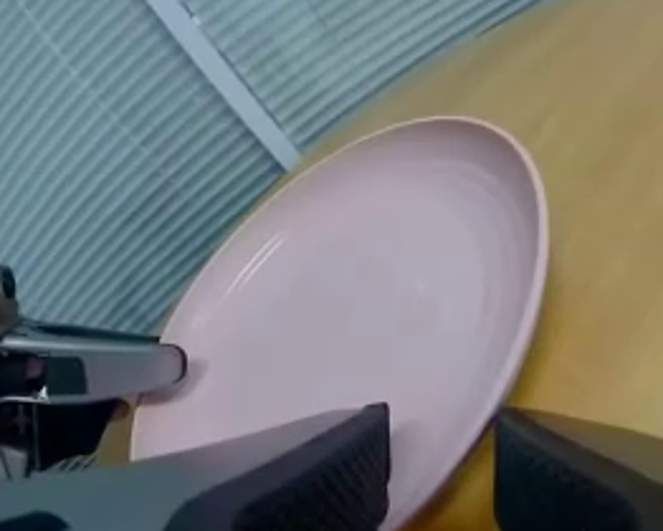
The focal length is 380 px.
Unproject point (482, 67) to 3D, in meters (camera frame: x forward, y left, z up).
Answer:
(0.410, -0.180, 0.249)

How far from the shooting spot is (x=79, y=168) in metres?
0.63

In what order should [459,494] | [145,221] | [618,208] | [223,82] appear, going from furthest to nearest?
[145,221] → [223,82] → [618,208] → [459,494]

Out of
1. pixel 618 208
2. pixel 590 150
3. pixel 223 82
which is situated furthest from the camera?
pixel 223 82

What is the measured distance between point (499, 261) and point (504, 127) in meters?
0.21

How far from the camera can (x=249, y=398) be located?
0.663ft

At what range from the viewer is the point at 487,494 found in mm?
126

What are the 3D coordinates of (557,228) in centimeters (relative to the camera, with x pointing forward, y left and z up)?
(18.5, -12.4, 1.8)

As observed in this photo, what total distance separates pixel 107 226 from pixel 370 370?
683 millimetres

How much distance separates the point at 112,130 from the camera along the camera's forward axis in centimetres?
60.4

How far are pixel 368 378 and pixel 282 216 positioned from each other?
137mm

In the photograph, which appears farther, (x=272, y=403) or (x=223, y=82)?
(x=223, y=82)

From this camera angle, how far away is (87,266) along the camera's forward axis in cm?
71.7

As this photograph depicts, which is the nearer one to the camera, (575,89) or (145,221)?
(575,89)

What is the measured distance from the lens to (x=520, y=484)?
8.6 centimetres

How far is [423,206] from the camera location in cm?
17.8

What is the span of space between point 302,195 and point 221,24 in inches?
18.38

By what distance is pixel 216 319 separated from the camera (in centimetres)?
25.6

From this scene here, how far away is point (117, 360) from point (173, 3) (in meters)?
0.55

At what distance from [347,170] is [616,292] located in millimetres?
162

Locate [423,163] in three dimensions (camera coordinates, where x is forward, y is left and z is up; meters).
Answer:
(0.187, -0.046, 0.052)

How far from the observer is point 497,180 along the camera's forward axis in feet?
0.48
